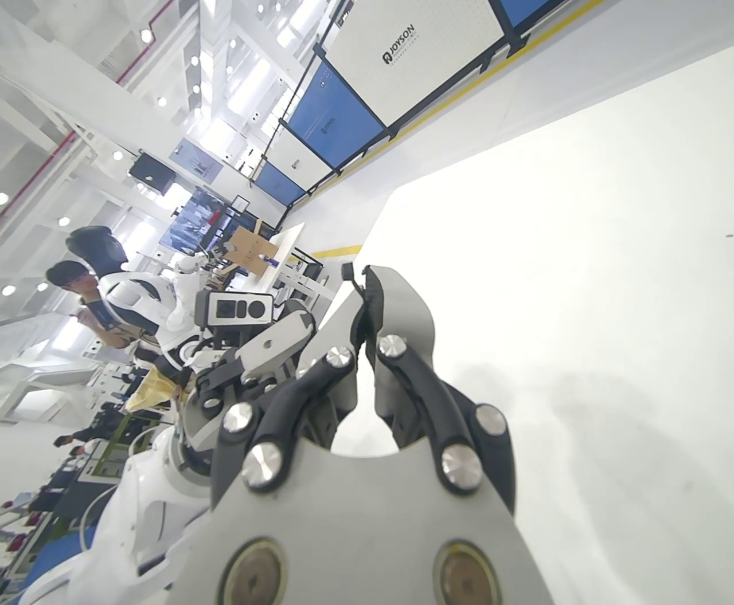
**Please report the distance between the lens and the spot at 350,384. A rough figure will do.**
around 0.1 m

**Please report the distance between the lens and the spot at 441,66. A rough figure will do.**
around 2.5 m

**Please report the distance between the lens and the spot at 234,137. A rough figure will do.**
around 4.9 m

**Please report the distance between the lens and the spot at 368,241. A rough figure will do.**
around 0.7 m

**Please report the distance between the lens and the spot at 534,103. A rough figure will do.**
around 1.6 m

**Please report the distance between the lens and the spot at 444,110. A rough figure will do.**
around 2.6 m

**Range to the spot at 625,292? A rough figure will do.**
around 0.2 m

